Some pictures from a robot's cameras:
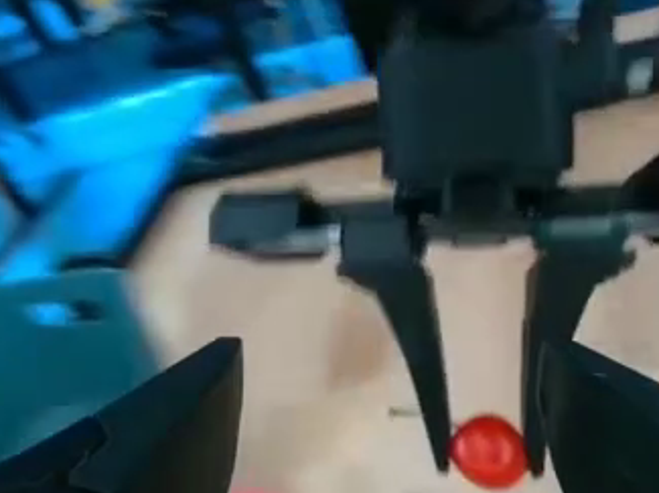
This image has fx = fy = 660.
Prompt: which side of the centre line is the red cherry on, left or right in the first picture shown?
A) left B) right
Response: B)

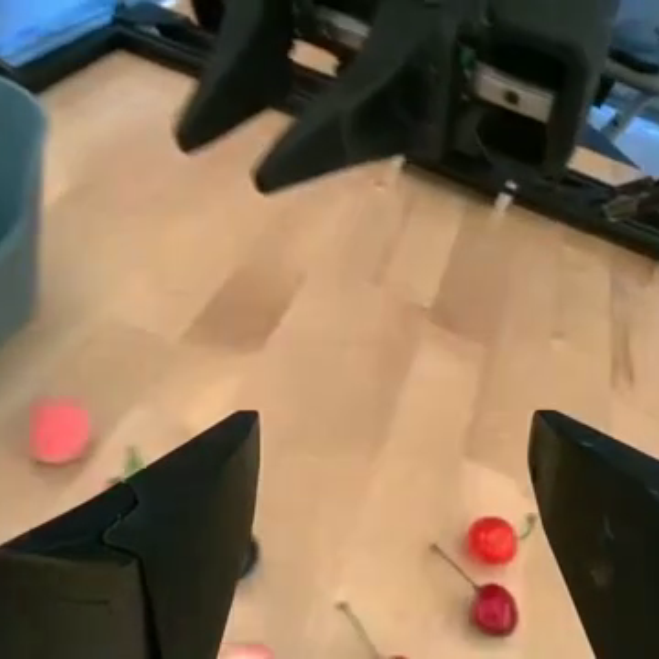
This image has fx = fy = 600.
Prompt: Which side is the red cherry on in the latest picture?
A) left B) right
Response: B)

